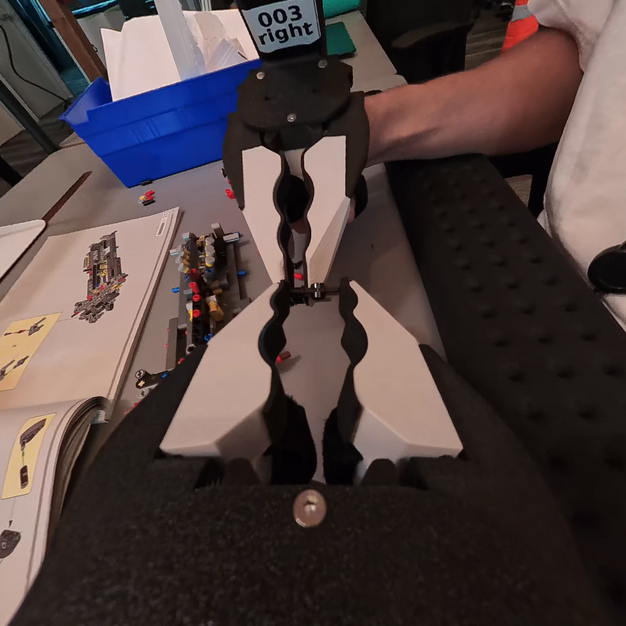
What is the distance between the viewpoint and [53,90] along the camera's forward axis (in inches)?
157.71

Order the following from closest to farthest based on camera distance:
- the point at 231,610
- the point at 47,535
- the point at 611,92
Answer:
the point at 231,610
the point at 47,535
the point at 611,92

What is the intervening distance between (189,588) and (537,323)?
0.674 ft

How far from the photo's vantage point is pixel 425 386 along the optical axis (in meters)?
0.079

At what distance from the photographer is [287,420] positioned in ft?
0.587

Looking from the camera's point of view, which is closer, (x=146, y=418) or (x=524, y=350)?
(x=146, y=418)

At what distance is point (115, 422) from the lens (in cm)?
20.4

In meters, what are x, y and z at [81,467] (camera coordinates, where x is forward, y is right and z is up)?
(0.187, -0.158, -0.106)

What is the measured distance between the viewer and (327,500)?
0.051 m

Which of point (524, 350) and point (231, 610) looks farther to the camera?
point (524, 350)

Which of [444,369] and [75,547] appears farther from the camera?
[444,369]

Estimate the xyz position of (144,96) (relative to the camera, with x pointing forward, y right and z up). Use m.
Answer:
(0.352, -0.211, 0.272)

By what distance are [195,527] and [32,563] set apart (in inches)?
7.33

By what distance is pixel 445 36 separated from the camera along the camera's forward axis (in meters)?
0.737

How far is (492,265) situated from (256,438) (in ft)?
0.681

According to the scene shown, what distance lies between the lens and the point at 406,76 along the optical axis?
854 millimetres

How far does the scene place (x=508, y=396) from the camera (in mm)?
147

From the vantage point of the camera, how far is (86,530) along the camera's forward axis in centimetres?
4.9

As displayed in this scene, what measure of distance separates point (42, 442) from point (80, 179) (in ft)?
1.704

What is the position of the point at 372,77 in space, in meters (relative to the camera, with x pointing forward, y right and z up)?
(0.542, 0.116, 0.456)

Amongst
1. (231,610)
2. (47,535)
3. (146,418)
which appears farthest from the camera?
(47,535)

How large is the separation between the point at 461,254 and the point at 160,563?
0.234 metres

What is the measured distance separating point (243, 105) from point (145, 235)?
237 millimetres
